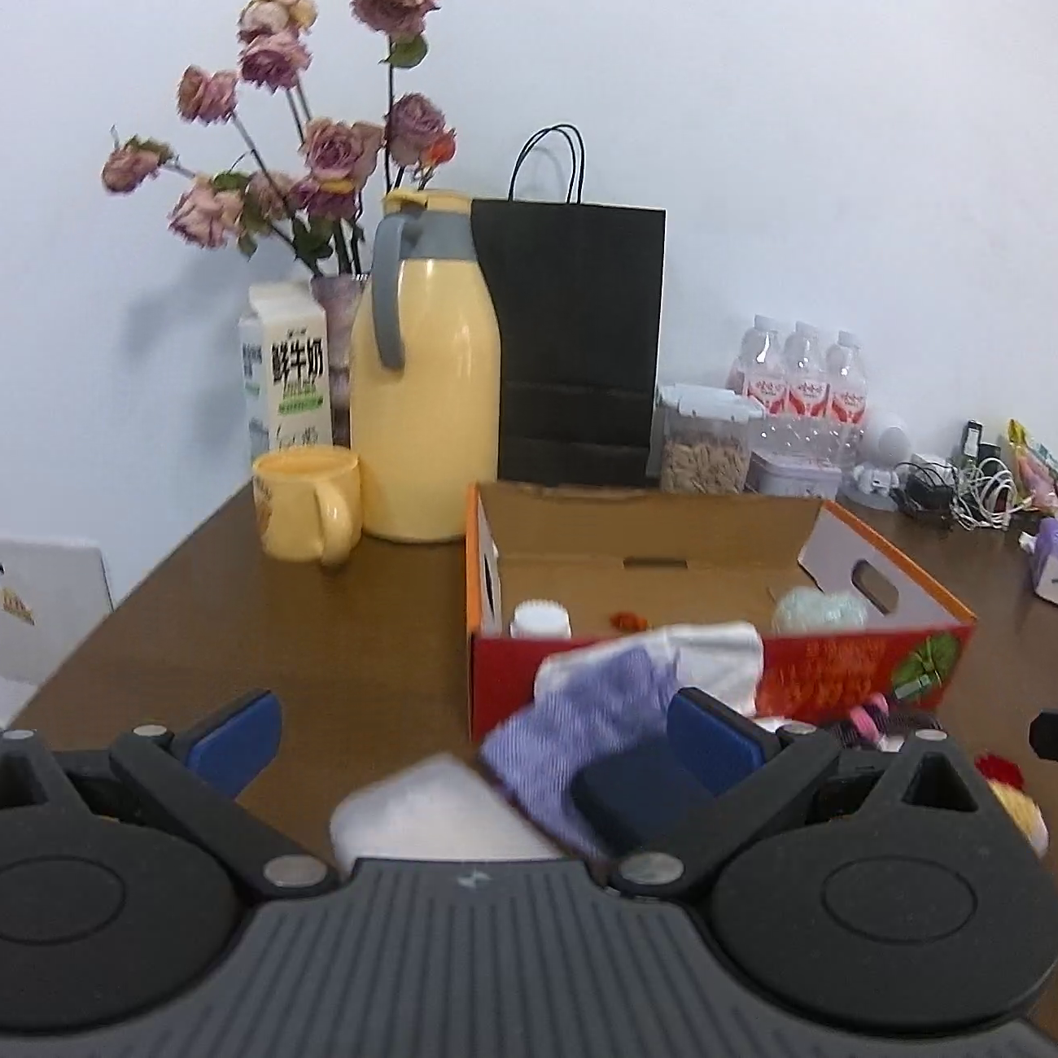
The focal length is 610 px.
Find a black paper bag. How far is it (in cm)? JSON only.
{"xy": [573, 343], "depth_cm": 61.1}
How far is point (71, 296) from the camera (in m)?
0.71
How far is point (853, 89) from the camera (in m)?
0.53
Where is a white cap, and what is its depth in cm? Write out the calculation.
Pixel: (540, 617)
Opposite edges: (512, 619), (569, 619)
Size in the image = 569 - 512 = 57 px
Physical size ≈ 3.8 cm
Distance from the camera = focal length * physical size / size in the image = 610 * 3.8 / 57 = 40.7 cm
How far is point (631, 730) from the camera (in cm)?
27.6
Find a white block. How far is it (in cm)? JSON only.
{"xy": [430, 806], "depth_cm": 22.1}
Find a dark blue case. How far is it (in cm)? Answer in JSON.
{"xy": [642, 794], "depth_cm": 23.8}
